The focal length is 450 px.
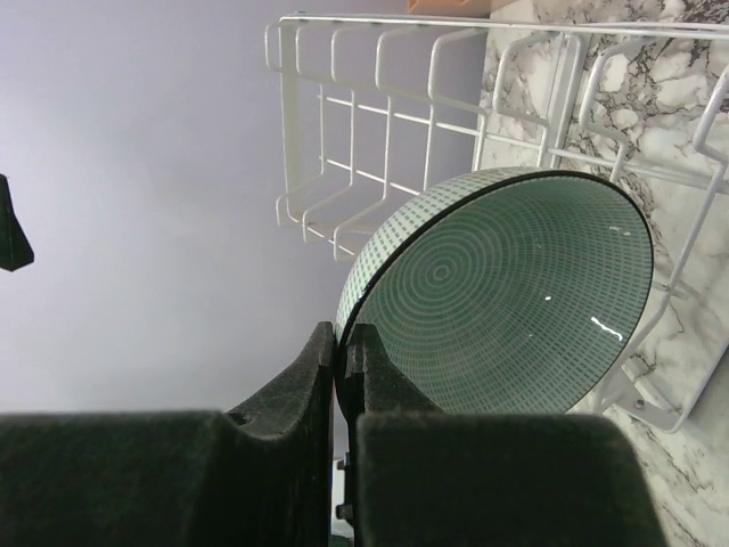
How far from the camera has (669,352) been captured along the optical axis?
0.212 meters

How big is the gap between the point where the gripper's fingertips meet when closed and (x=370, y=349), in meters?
0.034

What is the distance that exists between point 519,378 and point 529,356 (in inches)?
0.40

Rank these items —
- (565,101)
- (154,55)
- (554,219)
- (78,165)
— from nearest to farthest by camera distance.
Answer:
1. (554,219)
2. (565,101)
3. (154,55)
4. (78,165)

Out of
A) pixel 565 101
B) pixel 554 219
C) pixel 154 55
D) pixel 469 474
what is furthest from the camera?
pixel 154 55

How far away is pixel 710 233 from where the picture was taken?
0.189 meters

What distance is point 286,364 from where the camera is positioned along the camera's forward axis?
0.734m

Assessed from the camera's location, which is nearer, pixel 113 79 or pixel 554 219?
pixel 554 219

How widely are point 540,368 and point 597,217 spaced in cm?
6.7

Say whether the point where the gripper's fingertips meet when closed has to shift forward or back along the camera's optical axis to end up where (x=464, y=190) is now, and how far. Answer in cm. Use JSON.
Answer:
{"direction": "back", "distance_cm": 3.1}

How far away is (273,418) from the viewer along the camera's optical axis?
7.4cm

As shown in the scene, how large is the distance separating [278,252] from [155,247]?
178mm

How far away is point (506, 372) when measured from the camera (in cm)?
18.4

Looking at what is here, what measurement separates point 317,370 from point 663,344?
0.639 ft

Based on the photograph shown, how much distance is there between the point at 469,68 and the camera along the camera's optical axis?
0.558 m

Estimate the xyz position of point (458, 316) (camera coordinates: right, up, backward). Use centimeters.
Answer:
(3.8, -1.7, -18.4)

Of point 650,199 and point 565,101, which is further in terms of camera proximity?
point 565,101

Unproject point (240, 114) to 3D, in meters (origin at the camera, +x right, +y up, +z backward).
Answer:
(-0.163, 0.209, -0.579)

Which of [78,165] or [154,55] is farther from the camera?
[78,165]

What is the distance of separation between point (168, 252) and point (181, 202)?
8.1 cm

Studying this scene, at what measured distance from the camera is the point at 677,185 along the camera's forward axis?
20.9 centimetres

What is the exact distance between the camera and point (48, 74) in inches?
21.93

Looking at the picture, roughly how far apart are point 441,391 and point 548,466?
0.154m

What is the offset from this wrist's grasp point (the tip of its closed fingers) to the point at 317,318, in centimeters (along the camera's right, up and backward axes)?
(-7.0, -4.9, -55.3)

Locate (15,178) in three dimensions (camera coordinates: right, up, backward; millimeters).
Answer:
(-483, 134, -609)

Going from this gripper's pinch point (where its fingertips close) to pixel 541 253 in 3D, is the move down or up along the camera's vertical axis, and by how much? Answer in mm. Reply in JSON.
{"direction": "up", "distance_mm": 27}

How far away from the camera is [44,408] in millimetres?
765
